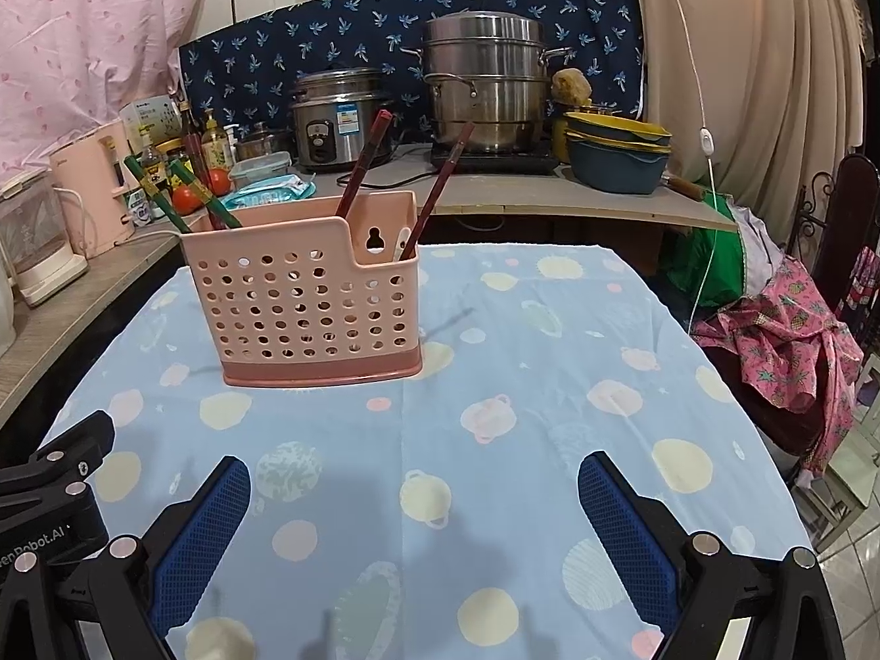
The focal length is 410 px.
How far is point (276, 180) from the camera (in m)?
0.76
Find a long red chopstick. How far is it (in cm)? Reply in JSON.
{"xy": [385, 116], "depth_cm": 23.8}
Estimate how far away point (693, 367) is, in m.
0.33
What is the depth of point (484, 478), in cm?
25.9
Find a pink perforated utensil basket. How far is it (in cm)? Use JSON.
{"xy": [305, 298], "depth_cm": 30.1}
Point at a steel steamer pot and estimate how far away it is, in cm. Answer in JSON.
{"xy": [487, 75], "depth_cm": 68.5}
